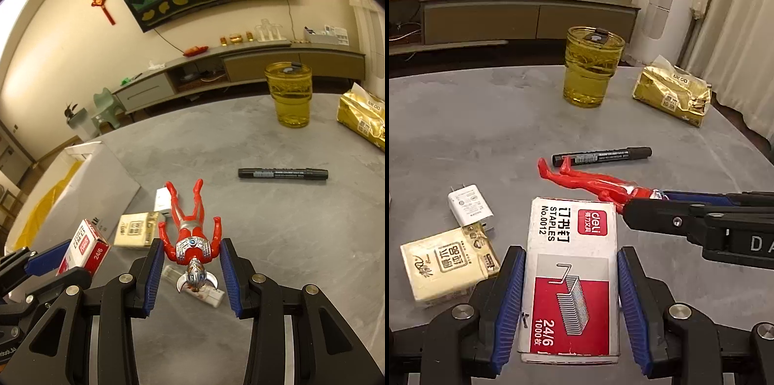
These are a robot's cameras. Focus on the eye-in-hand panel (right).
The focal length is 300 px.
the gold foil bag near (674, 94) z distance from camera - 19.0 inches
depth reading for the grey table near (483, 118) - 15.5 inches
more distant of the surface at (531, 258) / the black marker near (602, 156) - The black marker near (602, 156)
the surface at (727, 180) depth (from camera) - 16.1 inches
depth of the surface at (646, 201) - 6.7 inches
